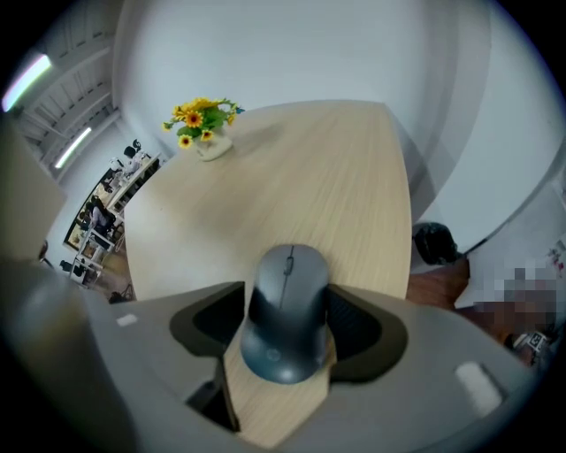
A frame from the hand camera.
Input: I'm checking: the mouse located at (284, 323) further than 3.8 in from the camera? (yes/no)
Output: No.
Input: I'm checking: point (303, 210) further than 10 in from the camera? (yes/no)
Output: No.
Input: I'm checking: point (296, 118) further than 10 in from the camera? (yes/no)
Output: Yes.
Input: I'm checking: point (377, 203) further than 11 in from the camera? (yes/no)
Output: No.
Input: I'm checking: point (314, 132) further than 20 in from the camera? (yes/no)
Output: No.
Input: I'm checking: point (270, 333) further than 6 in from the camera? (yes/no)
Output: No.
